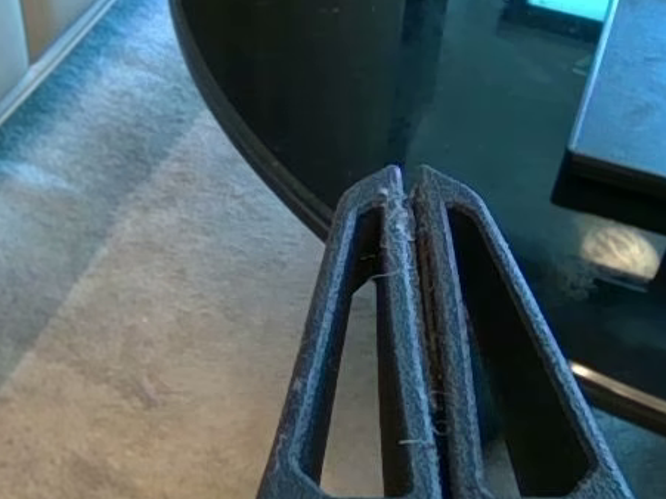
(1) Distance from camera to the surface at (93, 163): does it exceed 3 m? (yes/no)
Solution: no
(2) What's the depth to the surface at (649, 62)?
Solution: Roughly 0.619 m.
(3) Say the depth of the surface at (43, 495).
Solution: 0.886 m from the camera.
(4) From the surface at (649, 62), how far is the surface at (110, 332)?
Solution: ~0.628 m
